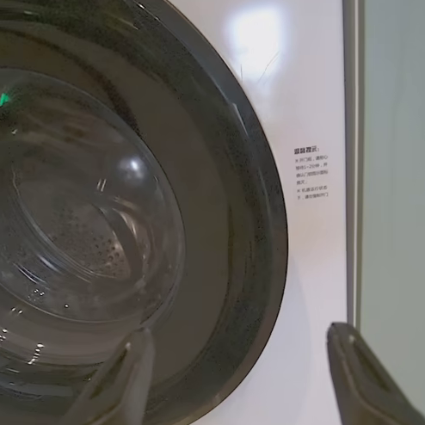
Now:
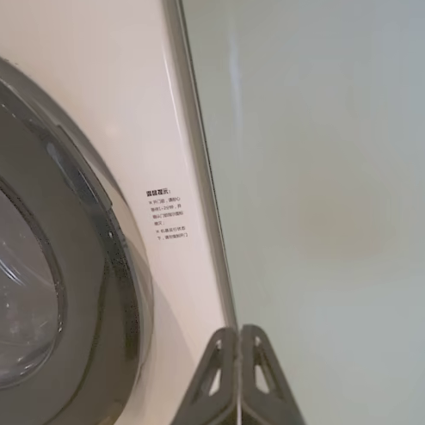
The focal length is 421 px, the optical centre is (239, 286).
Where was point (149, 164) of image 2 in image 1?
[301, 118]
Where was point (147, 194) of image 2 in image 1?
[295, 152]
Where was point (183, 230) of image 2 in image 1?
[324, 190]
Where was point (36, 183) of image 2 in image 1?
[190, 134]
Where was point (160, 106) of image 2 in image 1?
[325, 58]
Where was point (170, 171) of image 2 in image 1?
[322, 126]
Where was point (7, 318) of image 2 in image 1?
[105, 287]
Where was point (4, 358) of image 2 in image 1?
[97, 330]
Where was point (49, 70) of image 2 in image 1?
[212, 14]
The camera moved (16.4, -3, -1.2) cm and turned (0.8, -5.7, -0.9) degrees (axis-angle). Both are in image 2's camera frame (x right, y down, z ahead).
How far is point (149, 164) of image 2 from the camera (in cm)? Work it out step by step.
Same point in image 1: (301, 118)
Lens distortion: small
Without the rotation = (301, 118) rotated by (-0.8, 5.7, 0.9) degrees = (347, 123)
Parallax in x = 347 - 149 = 198 px
Pixels from centre = 347 - 239 = 108 px
Depth = (focal length · move right - pixels from centre · move ahead) / parallax = (421 · 16.4 - 108 · (-1.2)) / 198 = (6904.4 - (-129.6)) / 198 = 7034 / 198 = 35.5 cm
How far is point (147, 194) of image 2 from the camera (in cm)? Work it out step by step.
Same point in image 1: (295, 152)
Lens distortion: small
Without the rotation = (295, 152) rotated by (-0.8, 5.7, 0.9) degrees = (340, 157)
Parallax in x = 340 - 147 = 193 px
Pixels from centre = 340 - 239 = 101 px
Depth = (focal length · move right - pixels from centre · move ahead) / parallax = (421 · 16.4 - 101 · (-1.2)) / 193 = (6904.4 - (-121.2)) / 193 = 7025.6 / 193 = 36.4 cm
